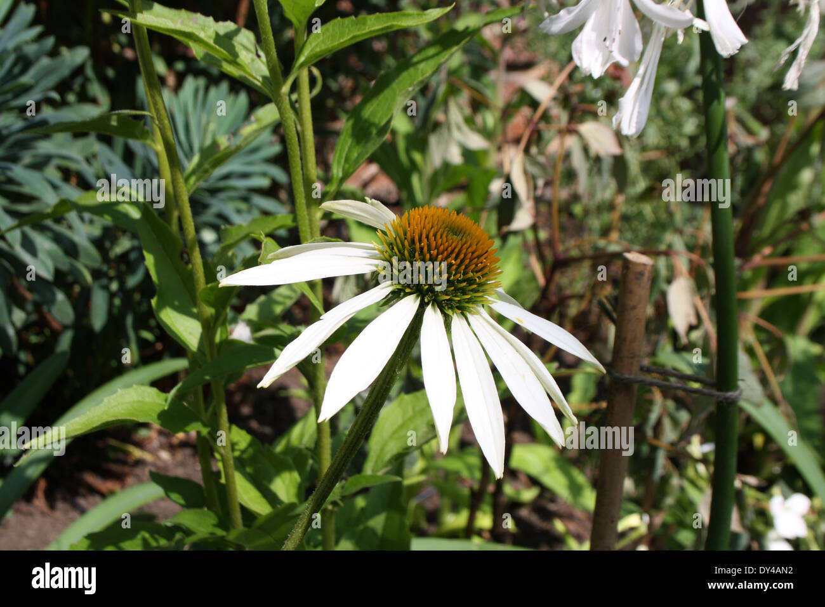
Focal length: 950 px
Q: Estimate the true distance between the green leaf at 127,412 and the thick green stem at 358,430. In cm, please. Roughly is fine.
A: 8
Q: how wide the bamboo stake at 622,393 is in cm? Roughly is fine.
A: 1
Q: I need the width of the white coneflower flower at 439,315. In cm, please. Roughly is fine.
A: 10
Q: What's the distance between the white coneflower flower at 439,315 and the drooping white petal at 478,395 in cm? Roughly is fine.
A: 3
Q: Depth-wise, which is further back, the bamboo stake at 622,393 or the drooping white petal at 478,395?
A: bamboo stake
